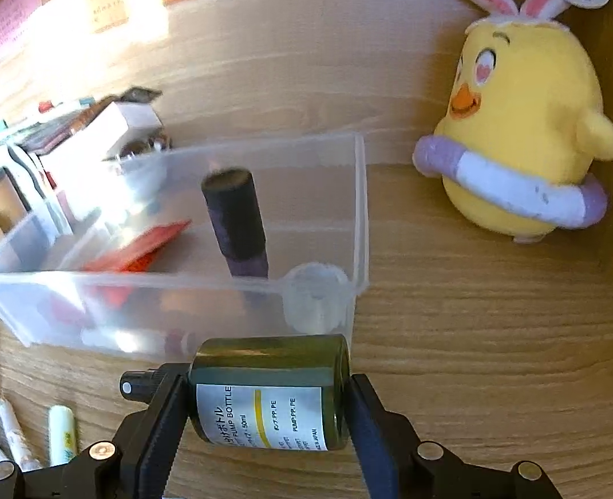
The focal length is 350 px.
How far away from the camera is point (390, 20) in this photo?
0.923ft

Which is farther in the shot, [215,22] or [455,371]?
[215,22]

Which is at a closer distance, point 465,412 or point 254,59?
point 465,412

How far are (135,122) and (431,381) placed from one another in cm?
34.7

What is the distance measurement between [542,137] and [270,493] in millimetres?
250

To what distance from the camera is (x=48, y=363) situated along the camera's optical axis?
19.5 centimetres

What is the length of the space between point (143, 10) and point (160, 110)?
0.125m

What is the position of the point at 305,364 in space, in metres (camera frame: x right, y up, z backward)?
(0.000, -0.035, -0.104)

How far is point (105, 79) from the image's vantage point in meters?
0.338

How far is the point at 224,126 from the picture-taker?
370 millimetres

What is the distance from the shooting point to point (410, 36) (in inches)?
11.32

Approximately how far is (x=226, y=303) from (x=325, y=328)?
1.67 inches

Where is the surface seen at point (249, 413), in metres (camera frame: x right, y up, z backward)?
(-0.017, -0.050, -0.098)

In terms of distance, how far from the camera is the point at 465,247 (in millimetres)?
255

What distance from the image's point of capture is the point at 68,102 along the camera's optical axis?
0.353 m

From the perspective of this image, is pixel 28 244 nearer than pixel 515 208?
No

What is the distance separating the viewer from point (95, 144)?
0.310 metres

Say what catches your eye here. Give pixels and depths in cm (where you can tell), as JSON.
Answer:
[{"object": "yellow chick plush", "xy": [528, 128], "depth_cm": 18.2}, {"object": "dark green pump bottle", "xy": [270, 397], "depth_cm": 9.9}, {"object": "clear plastic bin", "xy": [359, 213]}, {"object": "dark tube", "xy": [236, 222], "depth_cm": 17.0}]
